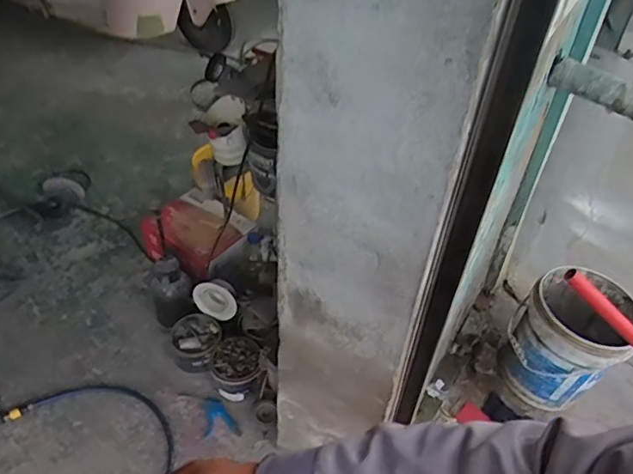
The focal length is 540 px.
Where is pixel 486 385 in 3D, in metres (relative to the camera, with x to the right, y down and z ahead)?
(0.520, 0.457, 1.652)

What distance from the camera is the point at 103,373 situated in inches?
62.87

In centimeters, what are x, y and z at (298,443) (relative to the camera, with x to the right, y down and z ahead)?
(-4.5, 52.6, 137.5)

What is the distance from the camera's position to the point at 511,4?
22.21 inches

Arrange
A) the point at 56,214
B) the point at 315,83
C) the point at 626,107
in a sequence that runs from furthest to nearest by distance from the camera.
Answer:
the point at 56,214
the point at 626,107
the point at 315,83

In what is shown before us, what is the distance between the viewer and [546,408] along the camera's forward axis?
157.9 cm

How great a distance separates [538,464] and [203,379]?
1.339 m

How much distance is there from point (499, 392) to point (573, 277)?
609mm

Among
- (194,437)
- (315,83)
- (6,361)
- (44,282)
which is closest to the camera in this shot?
(315,83)

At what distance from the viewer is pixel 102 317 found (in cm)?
176.5

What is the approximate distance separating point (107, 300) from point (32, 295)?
0.252 meters

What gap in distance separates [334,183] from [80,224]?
1600 mm

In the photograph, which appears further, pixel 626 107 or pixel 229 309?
pixel 229 309

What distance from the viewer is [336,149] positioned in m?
0.750

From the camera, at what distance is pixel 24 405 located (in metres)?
1.519

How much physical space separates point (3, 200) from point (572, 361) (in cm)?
214.8

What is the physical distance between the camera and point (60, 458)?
4.711ft

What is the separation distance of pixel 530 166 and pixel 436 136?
977 millimetres

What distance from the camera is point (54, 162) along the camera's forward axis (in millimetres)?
2421

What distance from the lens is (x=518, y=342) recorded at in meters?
1.566

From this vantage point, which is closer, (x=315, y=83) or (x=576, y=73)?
(x=315, y=83)

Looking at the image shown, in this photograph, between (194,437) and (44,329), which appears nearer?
(194,437)

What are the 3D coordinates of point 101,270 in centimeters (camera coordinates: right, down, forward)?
(-76.7, 11.8, 194.0)
